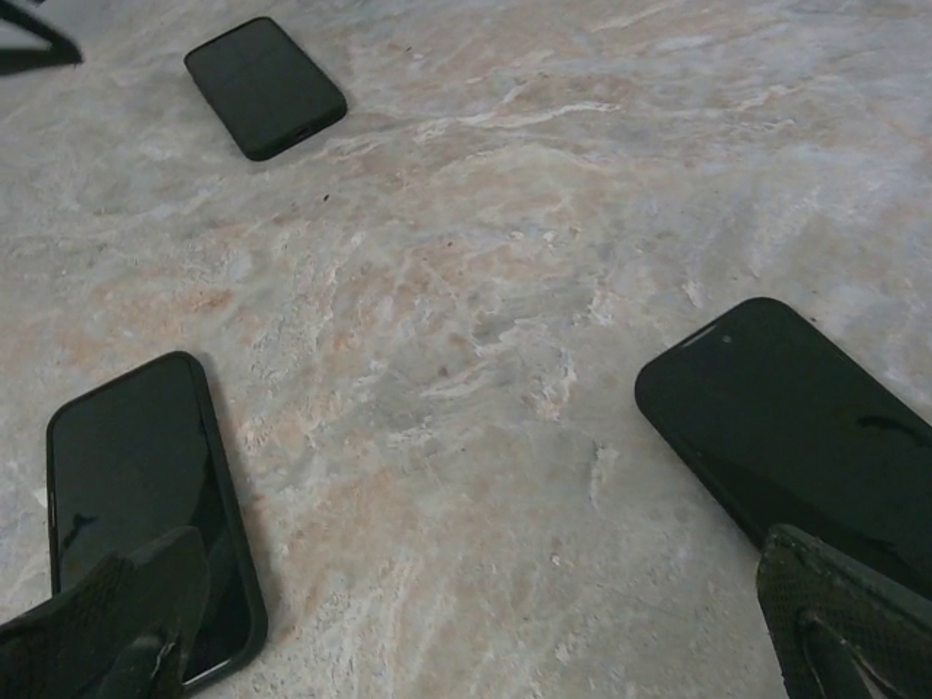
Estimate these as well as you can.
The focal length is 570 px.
> Is the black case near (x=267, y=91) closest to the left or right edge of the photo?
A) right
B) left
B)
> Someone facing the camera is told to glance toward the black case near (x=267, y=91). With 12 o'clock straight ahead, should they glance nearer 9 o'clock or 3 o'clock?
A) 3 o'clock
B) 9 o'clock
A)
> Because of the phone near (x=137, y=462), which side of the frame is the safe lane, left or right?
A) right
B) left
A)
